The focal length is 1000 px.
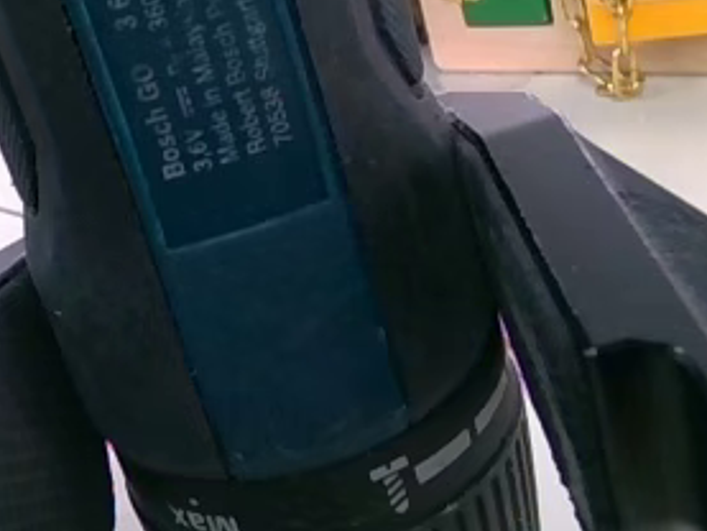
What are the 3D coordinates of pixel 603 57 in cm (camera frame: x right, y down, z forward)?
(11.3, -9.6, 47.8)

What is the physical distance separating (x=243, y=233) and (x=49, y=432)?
0.023m

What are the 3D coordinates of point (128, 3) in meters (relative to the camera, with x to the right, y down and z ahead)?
(-0.014, -0.017, 0.063)

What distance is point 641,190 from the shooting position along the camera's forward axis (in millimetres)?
73

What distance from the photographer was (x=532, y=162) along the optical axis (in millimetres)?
75

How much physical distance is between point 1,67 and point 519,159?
38mm

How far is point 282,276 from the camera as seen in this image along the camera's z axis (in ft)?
0.240

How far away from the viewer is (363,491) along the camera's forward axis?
82mm

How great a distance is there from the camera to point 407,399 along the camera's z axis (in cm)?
8.0

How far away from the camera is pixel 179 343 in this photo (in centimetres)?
7.4

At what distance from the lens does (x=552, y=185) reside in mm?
73

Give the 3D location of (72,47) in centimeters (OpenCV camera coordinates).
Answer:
(-1.8, -1.4, 6.4)

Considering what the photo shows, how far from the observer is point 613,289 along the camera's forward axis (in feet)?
0.211

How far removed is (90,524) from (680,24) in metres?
0.418

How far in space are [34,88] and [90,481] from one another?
35 millimetres

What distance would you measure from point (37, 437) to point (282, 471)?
1.9cm

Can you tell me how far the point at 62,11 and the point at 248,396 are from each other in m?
0.032

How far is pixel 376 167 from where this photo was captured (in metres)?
0.072
